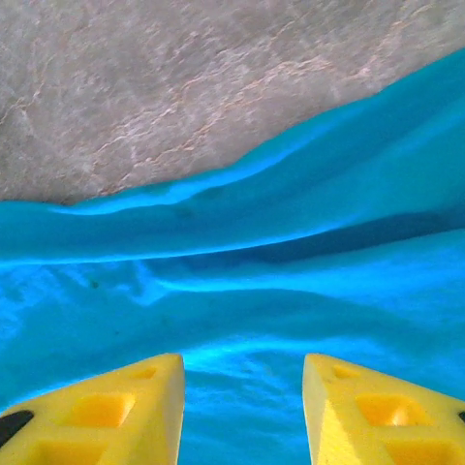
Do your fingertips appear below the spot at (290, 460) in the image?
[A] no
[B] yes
[A]
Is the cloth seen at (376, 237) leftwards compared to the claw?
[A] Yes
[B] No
[B]
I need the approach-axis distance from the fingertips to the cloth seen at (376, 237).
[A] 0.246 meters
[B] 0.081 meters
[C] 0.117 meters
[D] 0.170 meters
[B]
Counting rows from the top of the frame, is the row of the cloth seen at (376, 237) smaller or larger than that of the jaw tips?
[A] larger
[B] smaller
[B]
